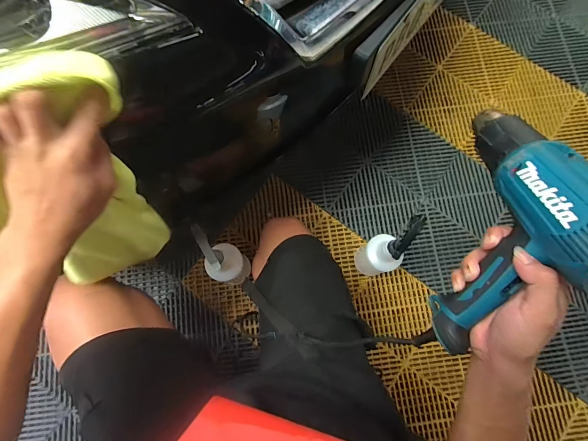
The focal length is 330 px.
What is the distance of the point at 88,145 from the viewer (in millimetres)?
312

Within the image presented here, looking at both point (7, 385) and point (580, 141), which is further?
point (580, 141)

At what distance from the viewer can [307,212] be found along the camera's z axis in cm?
93.2

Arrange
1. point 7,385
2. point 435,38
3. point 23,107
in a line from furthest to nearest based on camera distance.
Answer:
point 435,38 > point 7,385 > point 23,107

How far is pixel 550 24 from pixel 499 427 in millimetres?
1262

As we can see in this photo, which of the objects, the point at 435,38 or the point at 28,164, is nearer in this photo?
the point at 28,164

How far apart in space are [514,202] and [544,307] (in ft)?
0.328

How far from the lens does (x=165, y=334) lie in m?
0.534

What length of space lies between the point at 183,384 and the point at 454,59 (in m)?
1.154

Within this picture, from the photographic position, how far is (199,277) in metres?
0.900

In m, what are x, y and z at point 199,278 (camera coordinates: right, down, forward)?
(-0.253, 0.155, 0.900)

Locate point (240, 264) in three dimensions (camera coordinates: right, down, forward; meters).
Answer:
(-0.118, 0.097, 0.739)

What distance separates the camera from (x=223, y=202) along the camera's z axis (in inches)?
35.44

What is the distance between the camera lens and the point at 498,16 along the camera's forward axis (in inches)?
42.45

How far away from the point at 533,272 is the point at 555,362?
0.789 metres

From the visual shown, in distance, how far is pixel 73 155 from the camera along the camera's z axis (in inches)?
11.93

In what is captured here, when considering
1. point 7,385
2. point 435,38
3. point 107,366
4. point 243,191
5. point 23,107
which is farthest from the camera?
point 435,38

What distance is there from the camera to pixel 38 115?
278 millimetres

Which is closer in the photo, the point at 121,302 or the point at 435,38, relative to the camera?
the point at 121,302

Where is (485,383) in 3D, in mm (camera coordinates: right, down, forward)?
(197, 168, 340)

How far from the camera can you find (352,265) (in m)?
0.903

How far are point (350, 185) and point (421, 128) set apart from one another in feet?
0.946

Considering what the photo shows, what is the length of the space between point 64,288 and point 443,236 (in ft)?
2.848
